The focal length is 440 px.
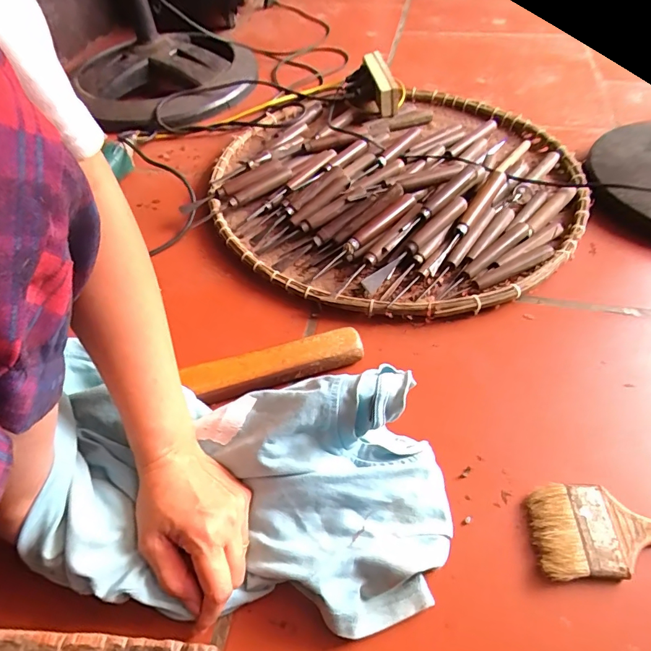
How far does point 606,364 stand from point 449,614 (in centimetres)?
30.4

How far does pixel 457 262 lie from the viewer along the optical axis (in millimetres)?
550

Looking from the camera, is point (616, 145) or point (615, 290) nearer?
point (615, 290)

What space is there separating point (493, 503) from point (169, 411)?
0.924 feet

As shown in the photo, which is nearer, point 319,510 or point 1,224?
point 1,224

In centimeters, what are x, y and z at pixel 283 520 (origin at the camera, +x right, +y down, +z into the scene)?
(-3.4, 15.6, 35.2)

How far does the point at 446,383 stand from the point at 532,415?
86 millimetres

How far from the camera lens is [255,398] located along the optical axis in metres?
0.387

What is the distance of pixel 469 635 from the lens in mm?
326

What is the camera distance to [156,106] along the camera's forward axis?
0.805 m

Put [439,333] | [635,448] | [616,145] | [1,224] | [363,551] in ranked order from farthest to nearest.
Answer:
[616,145]
[439,333]
[635,448]
[363,551]
[1,224]

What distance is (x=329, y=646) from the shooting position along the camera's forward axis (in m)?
0.325

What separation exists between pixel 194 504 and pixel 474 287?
0.374 meters

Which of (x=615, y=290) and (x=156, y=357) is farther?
(x=615, y=290)

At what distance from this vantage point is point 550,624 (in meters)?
0.328

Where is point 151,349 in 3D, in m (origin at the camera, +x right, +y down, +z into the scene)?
(-0.131, 0.018, 0.332)

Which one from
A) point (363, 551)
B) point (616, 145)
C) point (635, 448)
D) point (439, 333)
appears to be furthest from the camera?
point (616, 145)

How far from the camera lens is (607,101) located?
32.05 inches

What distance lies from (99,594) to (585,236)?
632mm

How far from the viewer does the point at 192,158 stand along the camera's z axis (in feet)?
2.460

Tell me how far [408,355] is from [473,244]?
0.186 metres

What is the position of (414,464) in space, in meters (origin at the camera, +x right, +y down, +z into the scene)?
(0.074, 0.115, 0.365)

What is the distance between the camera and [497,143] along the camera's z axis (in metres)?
0.718
